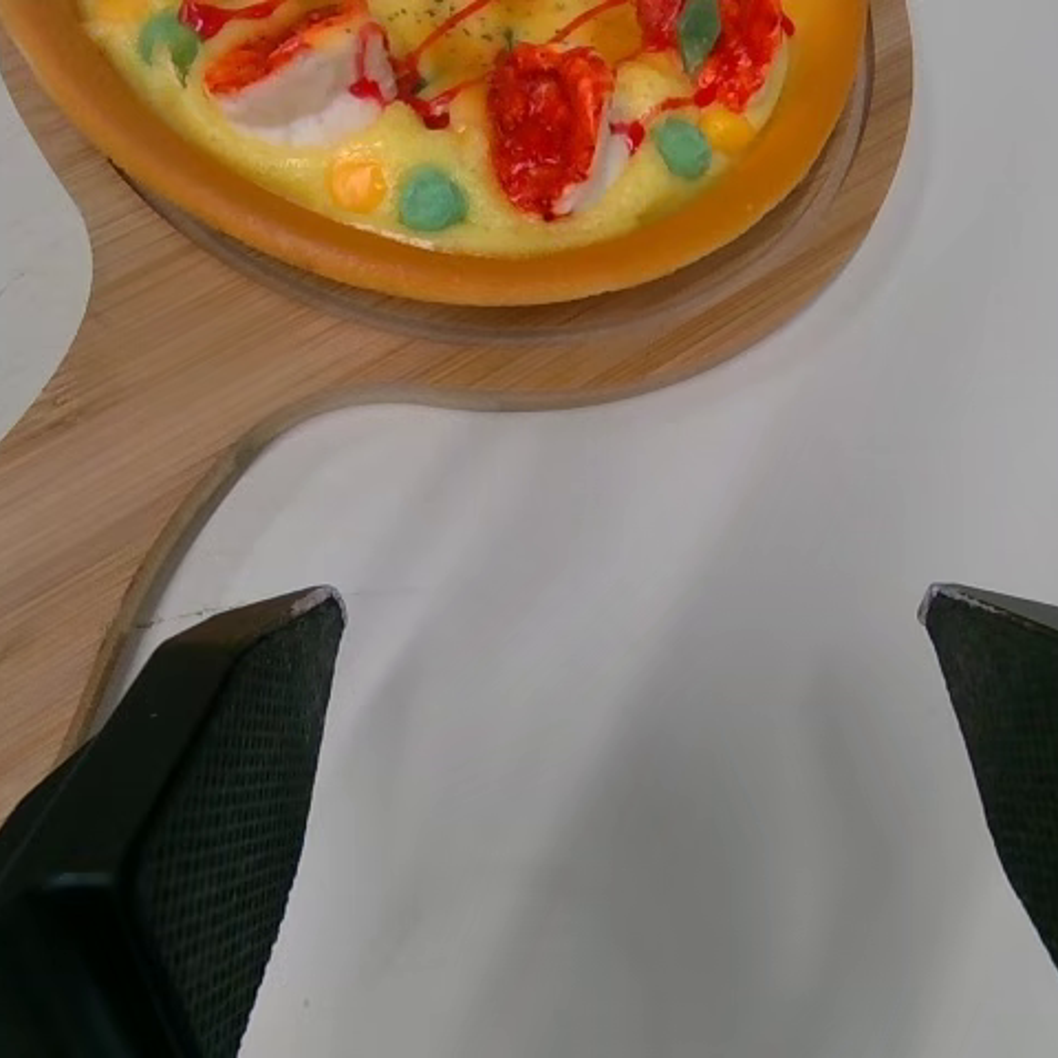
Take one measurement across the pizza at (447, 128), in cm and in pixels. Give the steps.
Physical span ~ 10.5 cm
Endpoints: (177, 128), (761, 128)
Span in the image = 761 - 177 = 584 px
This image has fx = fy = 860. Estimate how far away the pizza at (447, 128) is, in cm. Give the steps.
Depth = focal length * physical span / span in the image = 860 * 10.5 / 584 = 15.5 cm
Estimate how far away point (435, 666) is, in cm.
15.0
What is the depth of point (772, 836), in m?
0.152
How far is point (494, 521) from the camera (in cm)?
15.8
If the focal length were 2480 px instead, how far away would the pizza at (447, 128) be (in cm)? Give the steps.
Depth = focal length * physical span / span in the image = 2480 * 10.5 / 584 = 44.6 cm
